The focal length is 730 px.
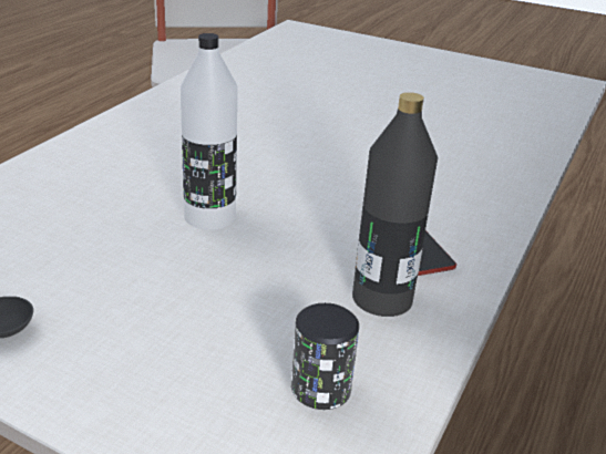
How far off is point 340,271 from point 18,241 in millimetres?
509

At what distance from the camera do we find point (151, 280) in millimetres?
1073

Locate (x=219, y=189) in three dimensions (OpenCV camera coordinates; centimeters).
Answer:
(-13.3, -5.9, 116.6)

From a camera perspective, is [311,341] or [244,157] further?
[244,157]

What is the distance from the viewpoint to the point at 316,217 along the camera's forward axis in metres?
1.25

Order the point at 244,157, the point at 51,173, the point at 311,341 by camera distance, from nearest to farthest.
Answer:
the point at 311,341
the point at 51,173
the point at 244,157

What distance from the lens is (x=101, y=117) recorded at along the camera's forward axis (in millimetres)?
1551

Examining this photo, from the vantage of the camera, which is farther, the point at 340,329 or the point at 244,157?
the point at 244,157

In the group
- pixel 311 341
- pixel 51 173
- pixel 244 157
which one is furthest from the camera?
pixel 244 157

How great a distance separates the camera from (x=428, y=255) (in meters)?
1.16

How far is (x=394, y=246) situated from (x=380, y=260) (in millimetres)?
31

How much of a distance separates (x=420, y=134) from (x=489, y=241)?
14.65 inches

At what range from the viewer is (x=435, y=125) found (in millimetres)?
1612

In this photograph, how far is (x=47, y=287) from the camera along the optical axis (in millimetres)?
1044

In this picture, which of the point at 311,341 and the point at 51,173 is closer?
the point at 311,341

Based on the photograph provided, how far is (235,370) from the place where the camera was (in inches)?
36.45

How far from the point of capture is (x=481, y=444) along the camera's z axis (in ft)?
5.49

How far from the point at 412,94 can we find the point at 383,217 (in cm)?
16.0

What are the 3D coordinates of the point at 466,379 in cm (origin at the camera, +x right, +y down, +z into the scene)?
(21.1, 19.7, 96.1)

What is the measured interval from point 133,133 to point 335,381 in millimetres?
837

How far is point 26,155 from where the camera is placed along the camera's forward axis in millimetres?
1385

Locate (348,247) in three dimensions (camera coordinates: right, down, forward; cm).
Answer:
(7.3, 3.3, 118.1)

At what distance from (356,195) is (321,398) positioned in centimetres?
53.6
